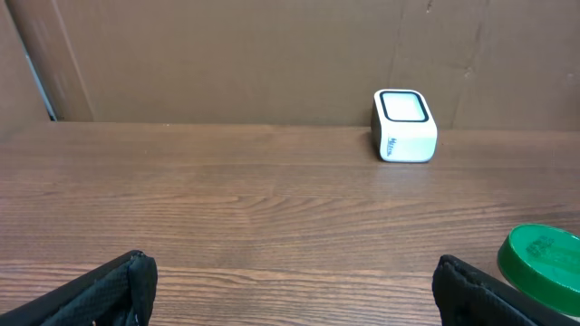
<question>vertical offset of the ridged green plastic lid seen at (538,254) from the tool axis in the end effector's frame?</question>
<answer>down 81 mm</answer>
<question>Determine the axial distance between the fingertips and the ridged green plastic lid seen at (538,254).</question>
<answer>92 mm</answer>
